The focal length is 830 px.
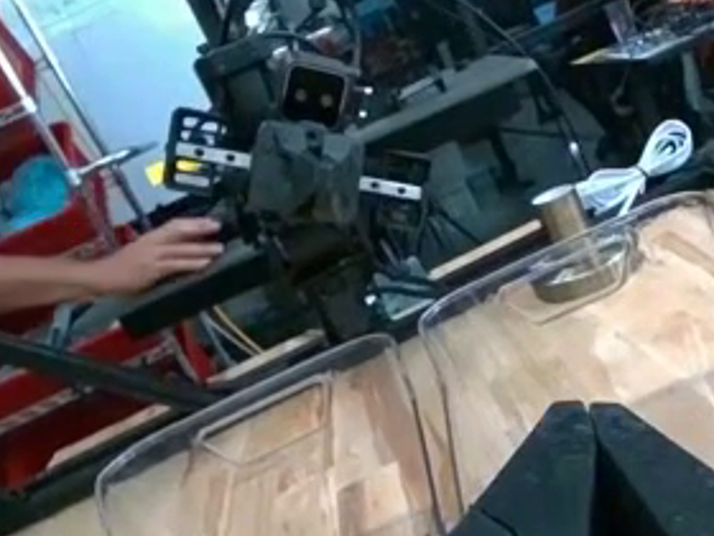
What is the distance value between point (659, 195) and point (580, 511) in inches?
30.08

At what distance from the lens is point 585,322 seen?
0.61 meters

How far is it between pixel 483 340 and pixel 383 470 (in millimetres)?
172

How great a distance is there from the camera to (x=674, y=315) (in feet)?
1.80

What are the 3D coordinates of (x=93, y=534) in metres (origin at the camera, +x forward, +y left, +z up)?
(0.694, 0.202, -0.210)

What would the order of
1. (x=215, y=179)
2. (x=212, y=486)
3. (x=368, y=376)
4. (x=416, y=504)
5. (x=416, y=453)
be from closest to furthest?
(x=416, y=504), (x=416, y=453), (x=215, y=179), (x=212, y=486), (x=368, y=376)

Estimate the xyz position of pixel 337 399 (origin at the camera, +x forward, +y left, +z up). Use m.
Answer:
(0.712, 0.013, -0.111)

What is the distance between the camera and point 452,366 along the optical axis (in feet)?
2.17

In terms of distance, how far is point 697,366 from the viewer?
18.60 inches

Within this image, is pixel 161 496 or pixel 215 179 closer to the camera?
pixel 215 179

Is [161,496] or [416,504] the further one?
[161,496]

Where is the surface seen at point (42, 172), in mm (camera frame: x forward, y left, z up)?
(2429, 822, 253)

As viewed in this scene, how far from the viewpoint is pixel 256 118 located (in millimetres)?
652

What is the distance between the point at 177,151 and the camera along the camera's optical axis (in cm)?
59.3

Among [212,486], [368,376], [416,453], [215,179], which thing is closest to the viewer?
[416,453]

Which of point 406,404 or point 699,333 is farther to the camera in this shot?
point 406,404

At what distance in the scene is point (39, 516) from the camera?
78.5cm

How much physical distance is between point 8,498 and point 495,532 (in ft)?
2.64

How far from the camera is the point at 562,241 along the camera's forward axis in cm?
68.2

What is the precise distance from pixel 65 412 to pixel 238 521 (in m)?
2.01

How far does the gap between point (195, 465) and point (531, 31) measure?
2358 millimetres

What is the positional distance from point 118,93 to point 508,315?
2352 millimetres

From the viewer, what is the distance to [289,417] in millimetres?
727
